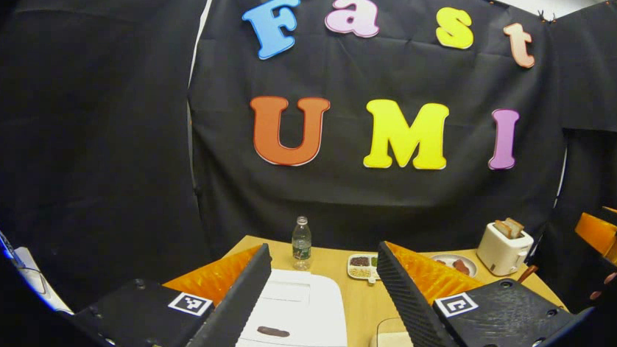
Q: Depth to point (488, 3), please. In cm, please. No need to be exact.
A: ~59 cm.
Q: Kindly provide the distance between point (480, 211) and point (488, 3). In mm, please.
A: ~1175 mm.
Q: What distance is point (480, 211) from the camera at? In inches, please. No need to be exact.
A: ~32 in.
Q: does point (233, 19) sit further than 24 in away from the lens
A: Yes.
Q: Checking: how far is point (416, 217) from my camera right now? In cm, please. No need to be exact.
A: ~89 cm.
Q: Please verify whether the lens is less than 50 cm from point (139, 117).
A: No.
